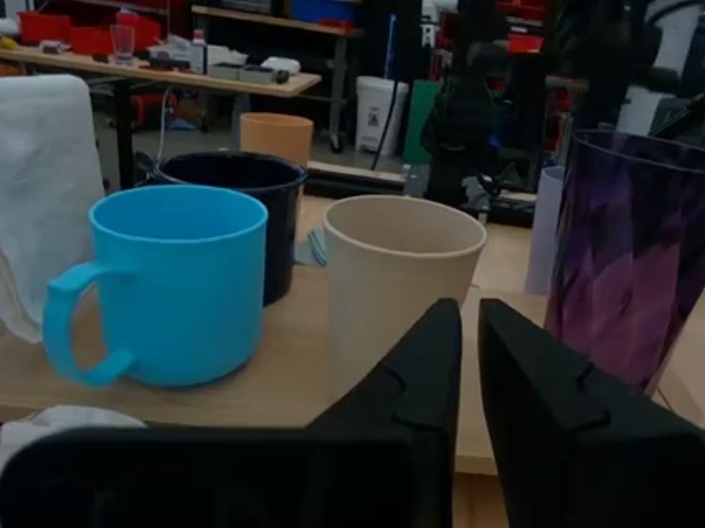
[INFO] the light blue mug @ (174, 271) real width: 9.9 cm
